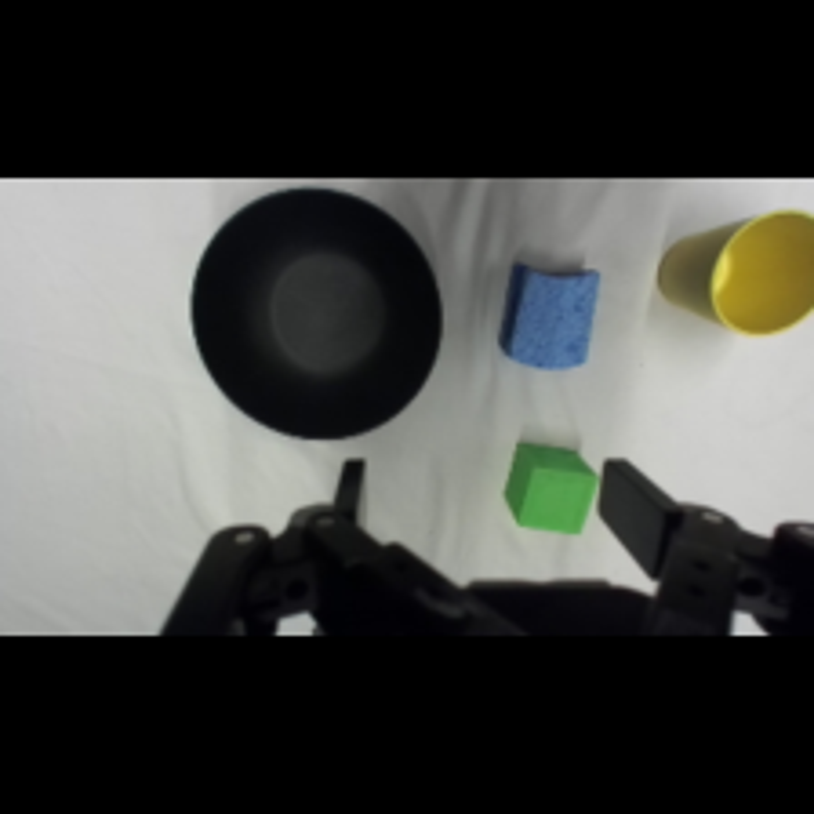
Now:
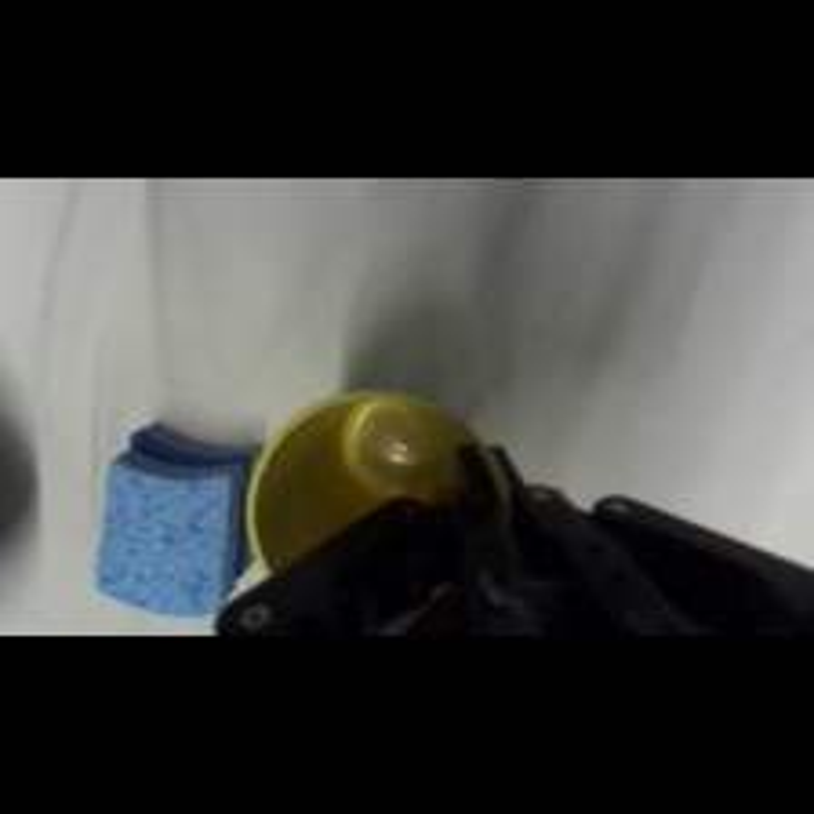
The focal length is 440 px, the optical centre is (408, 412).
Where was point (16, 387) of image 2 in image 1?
[429, 250]
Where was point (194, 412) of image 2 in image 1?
[540, 253]
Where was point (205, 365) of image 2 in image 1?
[550, 220]
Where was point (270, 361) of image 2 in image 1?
[591, 212]
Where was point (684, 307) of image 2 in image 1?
out of view
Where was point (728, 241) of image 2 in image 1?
out of view
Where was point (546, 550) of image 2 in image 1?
on the gripper
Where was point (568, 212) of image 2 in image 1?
out of view
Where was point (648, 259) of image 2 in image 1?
out of view
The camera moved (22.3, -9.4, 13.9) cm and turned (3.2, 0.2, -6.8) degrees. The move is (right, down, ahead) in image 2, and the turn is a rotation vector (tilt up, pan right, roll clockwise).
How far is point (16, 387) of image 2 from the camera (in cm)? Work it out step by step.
In image 1: (429, 250)
Lens distortion: small
Without the rotation = (429, 250) rotated by (-3.2, -0.2, 6.8) degrees = (444, 281)
Parallax in x = 444 - 16 = 428 px
Pixels from centre = 444 - 408 = 36 px
Depth = (focal length × move right - pixels from centre × move ahead) / parallax = (440 × 22.3 - 36 × 13.9) / 428 = (9812 - 500.4) / 428 = 9311.6 / 428 = 21.8 cm
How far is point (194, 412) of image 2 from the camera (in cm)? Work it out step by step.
In image 1: (540, 253)
Lens distortion: small
Without the rotation = (540, 253) rotated by (-3.2, -0.2, 6.8) degrees = (552, 297)
Parallax in x = 552 - 194 = 358 px
Pixels from centre = 552 - 408 = 144 px
Depth = (focal length × move right - pixels from centre × move ahead) / parallax = (440 × 22.3 - 144 × 13.9) / 358 = (9812 - 2001.6) / 358 = 7810.4 / 358 = 21.8 cm
